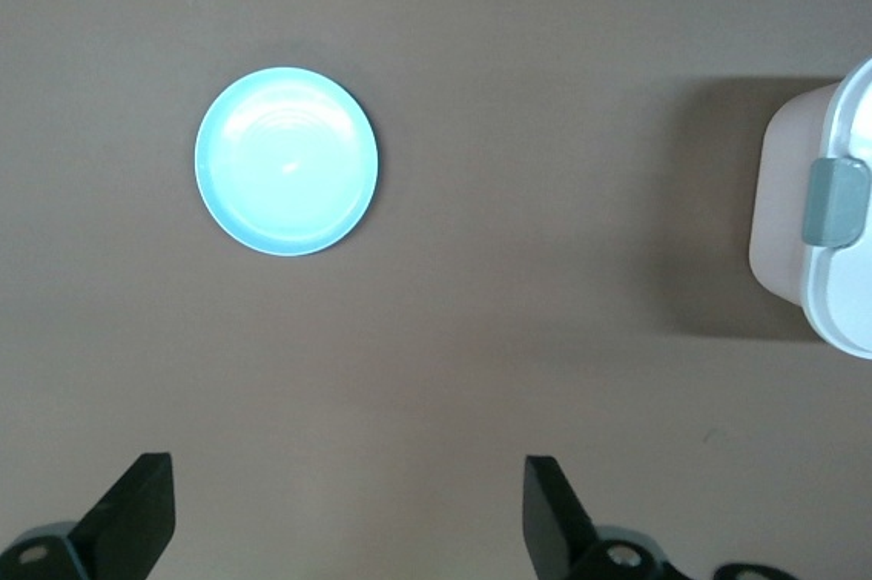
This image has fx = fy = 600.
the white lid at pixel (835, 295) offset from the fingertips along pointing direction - 11.1 inches.
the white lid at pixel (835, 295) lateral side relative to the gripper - Right.
